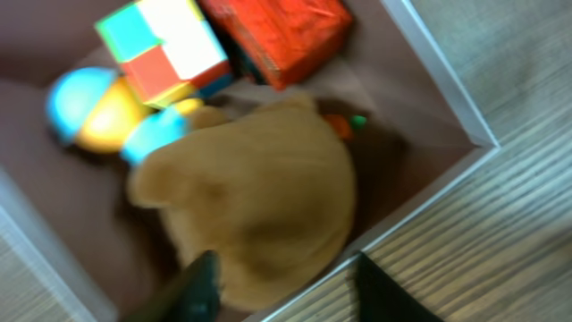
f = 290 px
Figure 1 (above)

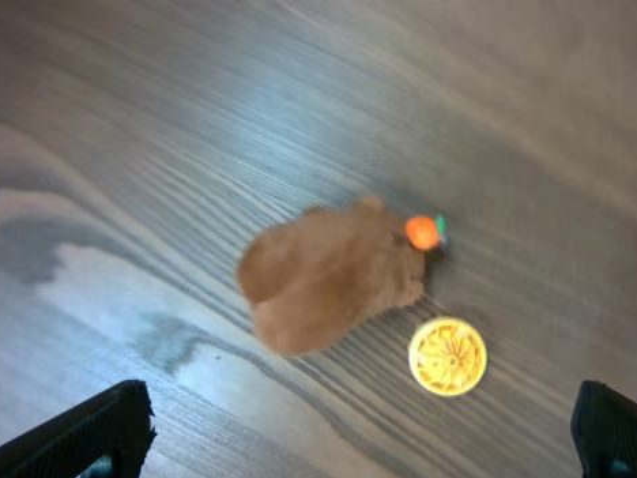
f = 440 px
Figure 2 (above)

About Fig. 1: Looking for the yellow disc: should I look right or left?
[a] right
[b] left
[b]

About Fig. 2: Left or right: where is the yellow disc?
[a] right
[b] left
[a]

